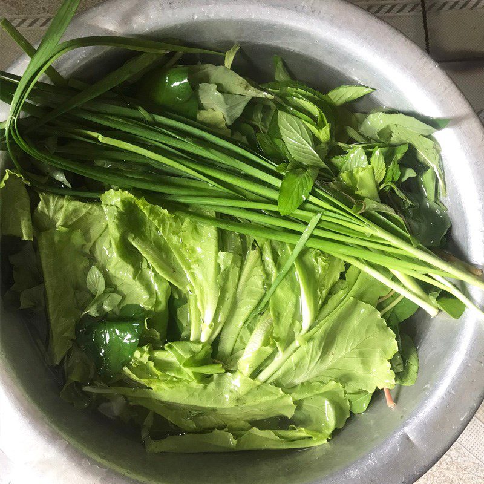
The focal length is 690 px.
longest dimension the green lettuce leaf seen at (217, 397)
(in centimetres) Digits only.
16.4
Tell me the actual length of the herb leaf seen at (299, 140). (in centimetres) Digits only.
5.9
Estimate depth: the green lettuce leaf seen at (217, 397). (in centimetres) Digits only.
54.1
